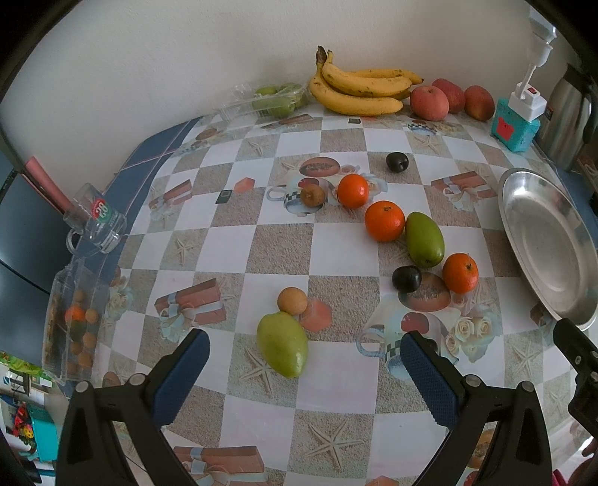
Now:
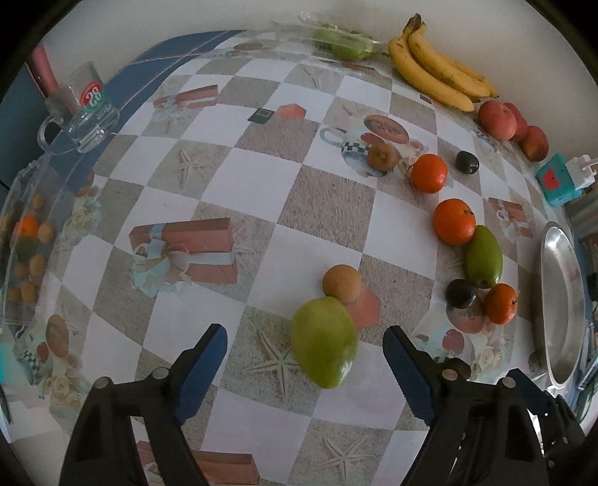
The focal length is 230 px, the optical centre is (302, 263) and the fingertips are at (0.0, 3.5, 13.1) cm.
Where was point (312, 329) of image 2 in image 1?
[264, 335]
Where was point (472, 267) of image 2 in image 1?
[413, 252]
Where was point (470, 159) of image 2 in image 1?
[397, 157]
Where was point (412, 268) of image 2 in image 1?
[354, 274]
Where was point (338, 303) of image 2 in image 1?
[284, 314]
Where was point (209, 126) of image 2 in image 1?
[190, 215]
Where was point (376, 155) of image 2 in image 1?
[305, 196]
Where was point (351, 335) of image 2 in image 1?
[292, 333]
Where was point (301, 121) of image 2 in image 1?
[252, 191]
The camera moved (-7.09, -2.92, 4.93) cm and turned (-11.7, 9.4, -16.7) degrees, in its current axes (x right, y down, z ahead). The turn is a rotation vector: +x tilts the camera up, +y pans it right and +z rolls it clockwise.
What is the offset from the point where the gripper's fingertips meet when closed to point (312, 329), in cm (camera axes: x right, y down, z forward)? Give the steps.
In image 1: (264, 335)
Lens distortion: small
Without the rotation = (264, 335) rotated by (11.7, -9.4, 16.7) degrees = (214, 269)
Disparity in x = 214 - 312 = -98 px
Pixels from centre = 214 - 302 = -88 px
Depth = (focal length * move right - pixels from centre * move ahead) / disparity = (230 * (-7.09) - (-88) * 4.93) / (-98) = (-1630.7 - (-433.84)) / (-98) = -1196.86 / (-98) = 12.2 cm
Right of the camera = (x - centre x) * depth / focal length = (312 - 302) * 12.2 / 230 = 0.5 cm
Down from the camera = (y - centre y) * depth / focal length = (329 - 263) * 12.2 / 230 = 3.5 cm
Offset = (right, down, depth) - fingertips = (0.5, 3.5, 12.2) - (0.0, 3.5, 13.1) = (0.5, 0.0, -0.9) cm
Between the fingers? yes
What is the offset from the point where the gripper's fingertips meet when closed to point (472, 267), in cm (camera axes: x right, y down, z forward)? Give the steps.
In image 1: (413, 252)
Lens distortion: too large to triangulate
Depth by eye ~ 15.4 cm
Right of the camera ~ 14.2 cm
Down from the camera ~ 0.4 cm
Offset = (right, down, depth) - fingertips = (14.2, 0.4, 15.4) - (0.0, 3.5, 13.1) = (14.2, -3.1, 2.3) cm
Between the fingers? no
